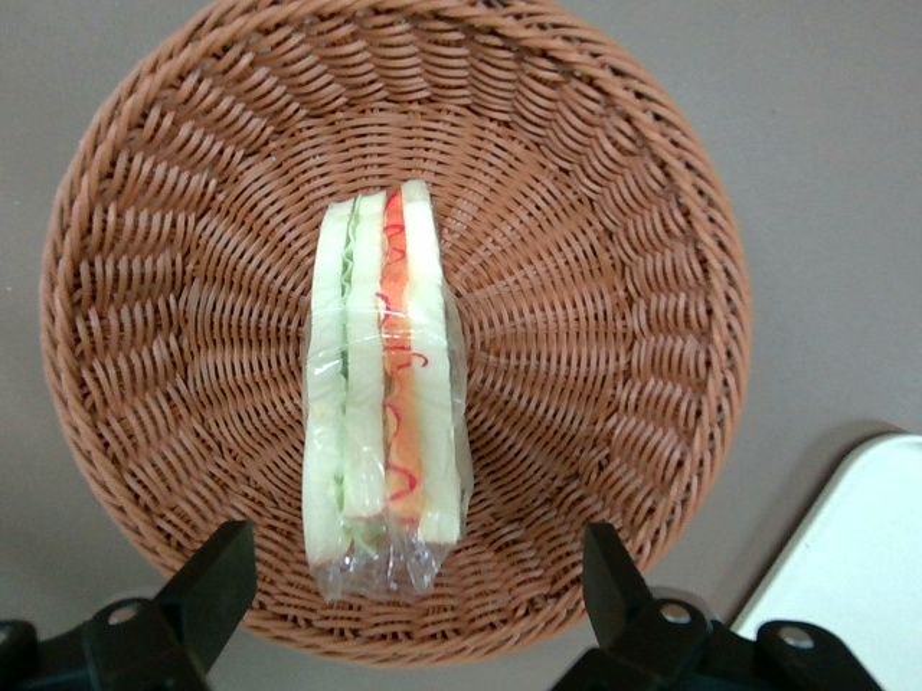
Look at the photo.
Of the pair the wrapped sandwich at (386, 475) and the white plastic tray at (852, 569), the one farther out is the white plastic tray.
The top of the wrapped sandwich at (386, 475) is 0.130 meters above the tabletop.
